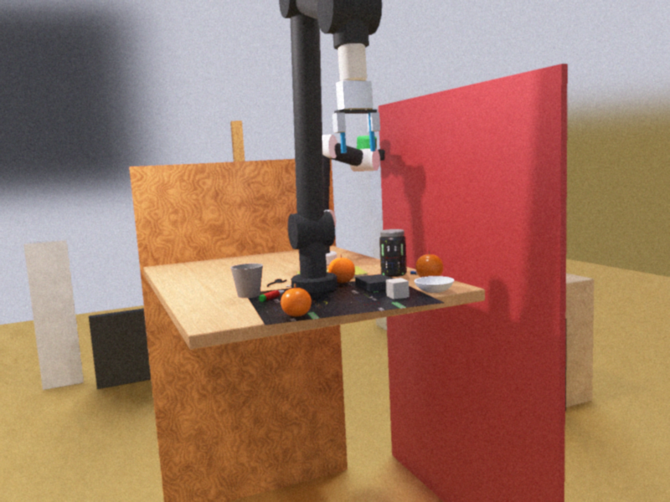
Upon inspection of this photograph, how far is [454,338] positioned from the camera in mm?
2017

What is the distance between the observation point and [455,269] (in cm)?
196.9

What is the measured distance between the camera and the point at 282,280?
165.5 centimetres

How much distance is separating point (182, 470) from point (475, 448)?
3.492 ft

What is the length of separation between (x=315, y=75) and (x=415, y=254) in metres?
0.960

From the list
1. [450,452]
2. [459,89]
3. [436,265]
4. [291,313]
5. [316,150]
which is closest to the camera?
[291,313]

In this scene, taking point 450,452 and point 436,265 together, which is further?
point 450,452

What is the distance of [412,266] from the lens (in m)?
2.228

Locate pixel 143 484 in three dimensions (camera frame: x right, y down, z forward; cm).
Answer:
(-78.4, 95.9, 243.0)

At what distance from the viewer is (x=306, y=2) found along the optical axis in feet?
4.197

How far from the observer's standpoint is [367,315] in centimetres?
133.3

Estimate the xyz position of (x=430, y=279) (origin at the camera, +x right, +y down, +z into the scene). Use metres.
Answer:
(0.242, 0.071, 1.497)

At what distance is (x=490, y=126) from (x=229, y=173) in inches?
36.44

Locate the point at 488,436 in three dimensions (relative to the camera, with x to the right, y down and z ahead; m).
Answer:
(0.491, 0.592, 1.894)

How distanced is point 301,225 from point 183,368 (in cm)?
95.2

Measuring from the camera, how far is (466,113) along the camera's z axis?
5.982 feet

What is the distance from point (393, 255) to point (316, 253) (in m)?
0.249

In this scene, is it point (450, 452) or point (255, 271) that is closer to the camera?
point (255, 271)

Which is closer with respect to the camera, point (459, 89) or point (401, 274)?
point (401, 274)

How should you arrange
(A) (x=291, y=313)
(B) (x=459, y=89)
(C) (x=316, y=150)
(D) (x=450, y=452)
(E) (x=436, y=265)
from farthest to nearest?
(D) (x=450, y=452) > (B) (x=459, y=89) > (E) (x=436, y=265) > (C) (x=316, y=150) > (A) (x=291, y=313)

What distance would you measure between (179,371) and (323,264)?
35.88 inches

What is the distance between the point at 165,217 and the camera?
2.058 metres

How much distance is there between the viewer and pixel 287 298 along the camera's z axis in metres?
1.261
